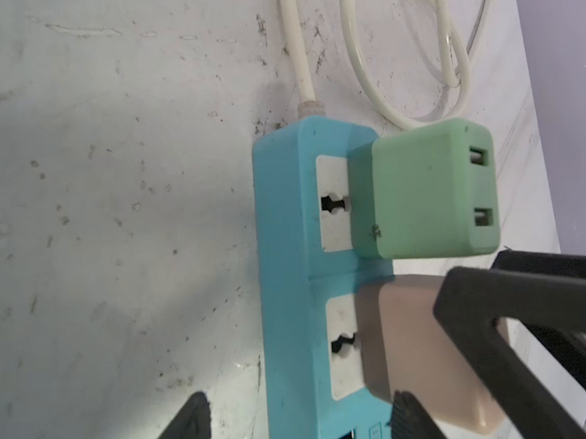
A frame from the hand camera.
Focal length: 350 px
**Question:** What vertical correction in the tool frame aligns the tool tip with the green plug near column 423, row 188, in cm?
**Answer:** The gripper should go 4.5 cm up.

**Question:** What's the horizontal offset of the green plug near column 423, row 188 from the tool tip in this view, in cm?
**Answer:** It comes to 3.8 cm right.

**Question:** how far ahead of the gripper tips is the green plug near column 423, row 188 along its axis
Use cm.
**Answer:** Approx. 4.1 cm.

